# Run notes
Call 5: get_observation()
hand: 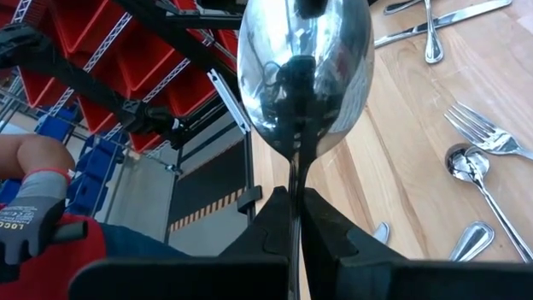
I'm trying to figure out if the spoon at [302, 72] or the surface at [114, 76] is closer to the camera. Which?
the spoon at [302, 72]
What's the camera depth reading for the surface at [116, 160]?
3.305 m
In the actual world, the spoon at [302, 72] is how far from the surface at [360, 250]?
0.048 m
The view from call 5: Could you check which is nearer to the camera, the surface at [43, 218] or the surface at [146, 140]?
the surface at [43, 218]
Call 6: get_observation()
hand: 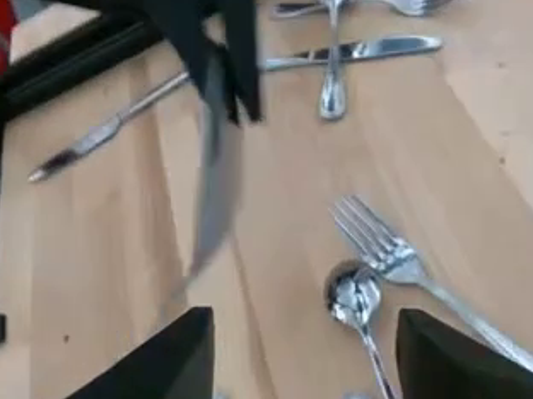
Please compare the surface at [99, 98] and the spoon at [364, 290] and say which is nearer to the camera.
the spoon at [364, 290]
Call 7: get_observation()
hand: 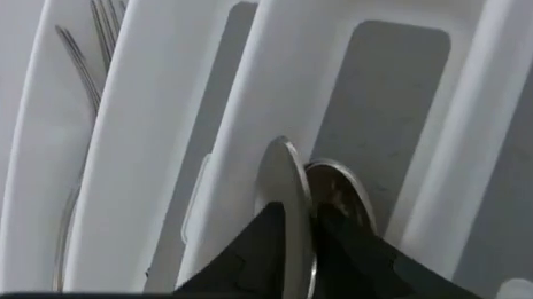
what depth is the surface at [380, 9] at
0.126 m
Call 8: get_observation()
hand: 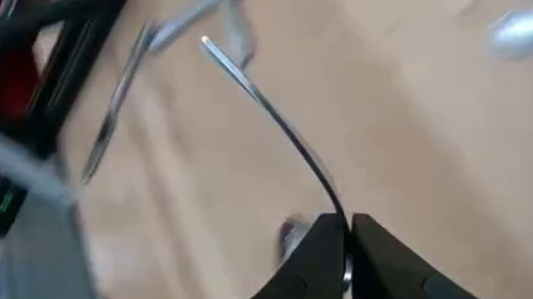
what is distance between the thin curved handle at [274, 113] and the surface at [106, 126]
0.279 m
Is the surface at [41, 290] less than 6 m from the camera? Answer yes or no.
yes
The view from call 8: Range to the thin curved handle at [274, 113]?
0.317 m
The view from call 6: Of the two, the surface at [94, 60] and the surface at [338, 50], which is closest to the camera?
the surface at [338, 50]
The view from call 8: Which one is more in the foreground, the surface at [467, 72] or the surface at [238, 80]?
the surface at [467, 72]
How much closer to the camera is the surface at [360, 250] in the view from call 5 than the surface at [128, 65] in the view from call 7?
0.089 m
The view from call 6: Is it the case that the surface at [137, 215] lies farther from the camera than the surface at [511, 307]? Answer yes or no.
yes
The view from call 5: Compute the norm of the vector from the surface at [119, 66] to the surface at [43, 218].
1.522 m
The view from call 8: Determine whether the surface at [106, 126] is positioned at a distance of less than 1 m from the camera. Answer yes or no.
yes
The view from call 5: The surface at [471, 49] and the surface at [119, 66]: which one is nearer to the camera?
the surface at [471, 49]
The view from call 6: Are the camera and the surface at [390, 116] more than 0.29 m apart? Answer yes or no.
yes
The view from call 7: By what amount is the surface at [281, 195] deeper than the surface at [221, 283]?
0.056 m
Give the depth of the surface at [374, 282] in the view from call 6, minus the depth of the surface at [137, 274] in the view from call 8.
-0.100 m
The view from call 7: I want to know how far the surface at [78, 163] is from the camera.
0.194 m
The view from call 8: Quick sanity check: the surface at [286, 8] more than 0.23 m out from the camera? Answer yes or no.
yes
